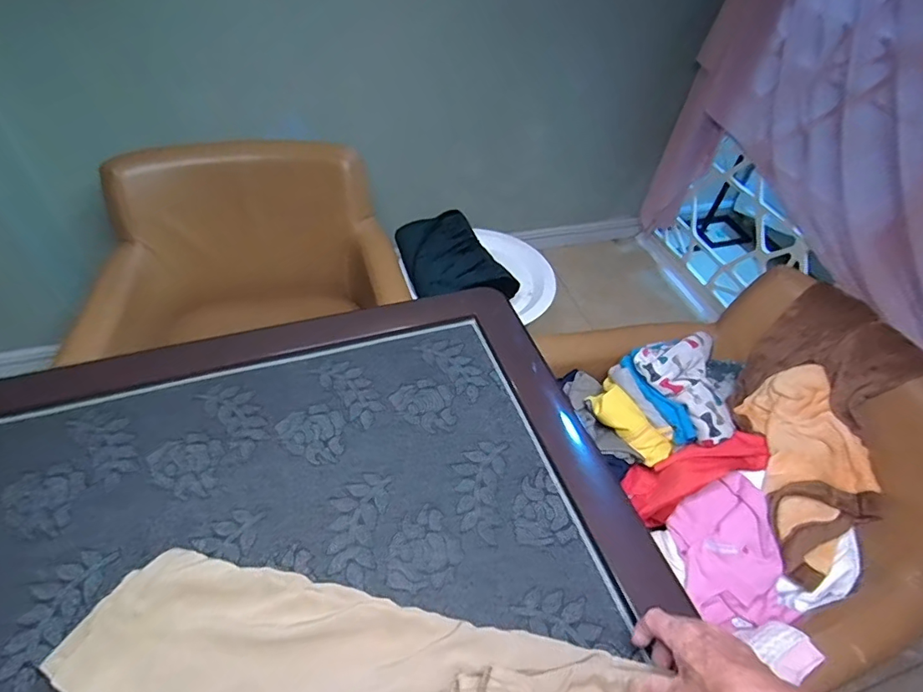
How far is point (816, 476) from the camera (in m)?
0.847
